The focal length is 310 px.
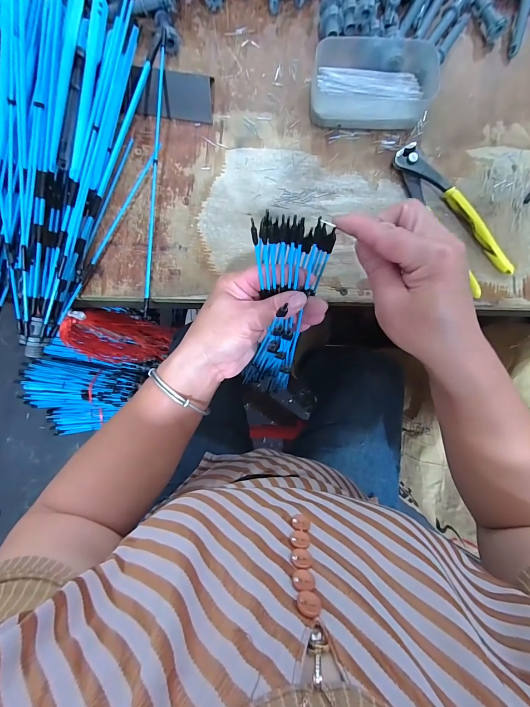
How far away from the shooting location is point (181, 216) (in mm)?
315

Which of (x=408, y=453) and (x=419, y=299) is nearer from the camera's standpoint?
(x=419, y=299)

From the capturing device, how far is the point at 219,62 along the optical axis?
0.332 meters

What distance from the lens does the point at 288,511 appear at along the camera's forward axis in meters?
0.212

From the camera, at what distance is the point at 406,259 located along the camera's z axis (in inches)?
7.62

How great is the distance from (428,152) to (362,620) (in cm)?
40.9

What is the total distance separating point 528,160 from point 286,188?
270mm

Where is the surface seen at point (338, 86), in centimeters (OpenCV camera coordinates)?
(7.6, -27.7, 32.3)

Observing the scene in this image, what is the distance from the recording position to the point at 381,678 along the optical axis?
0.131 metres

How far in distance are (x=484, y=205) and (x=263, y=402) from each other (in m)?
0.854

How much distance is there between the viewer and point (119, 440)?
0.852ft

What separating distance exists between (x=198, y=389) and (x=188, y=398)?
0.43 inches

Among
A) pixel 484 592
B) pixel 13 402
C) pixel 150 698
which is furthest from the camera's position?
pixel 13 402

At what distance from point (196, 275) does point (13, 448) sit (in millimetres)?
1211

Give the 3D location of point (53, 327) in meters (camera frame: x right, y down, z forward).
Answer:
(-0.197, -0.024, 0.291)

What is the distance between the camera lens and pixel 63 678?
129 millimetres

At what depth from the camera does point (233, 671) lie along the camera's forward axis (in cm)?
12.8

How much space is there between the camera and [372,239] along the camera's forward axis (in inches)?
7.96

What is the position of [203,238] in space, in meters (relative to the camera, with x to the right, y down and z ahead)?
(-0.062, -0.116, 0.315)

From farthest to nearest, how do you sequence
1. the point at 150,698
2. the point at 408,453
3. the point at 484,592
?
the point at 408,453
the point at 484,592
the point at 150,698

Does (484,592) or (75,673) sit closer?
(75,673)

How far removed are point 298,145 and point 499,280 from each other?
25.2cm

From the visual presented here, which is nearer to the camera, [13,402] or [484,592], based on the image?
[484,592]
